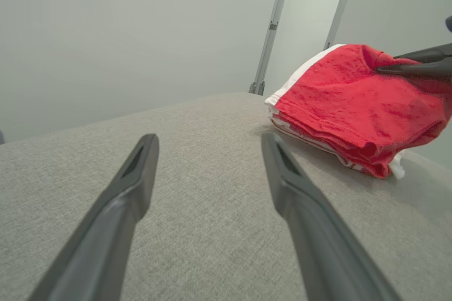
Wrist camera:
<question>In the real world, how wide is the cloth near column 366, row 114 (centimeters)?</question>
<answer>17.7 cm.</answer>
